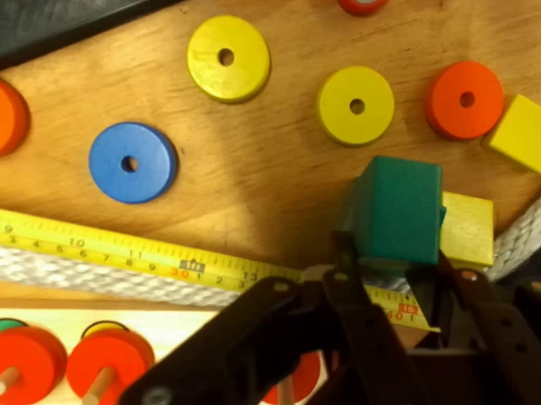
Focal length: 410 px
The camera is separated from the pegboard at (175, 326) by 21 centimetres.
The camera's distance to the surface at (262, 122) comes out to 20 centimetres.
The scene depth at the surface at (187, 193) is 21 centimetres.
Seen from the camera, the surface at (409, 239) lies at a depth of 13 centimetres.
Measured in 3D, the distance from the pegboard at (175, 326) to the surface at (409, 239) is 13 centimetres.
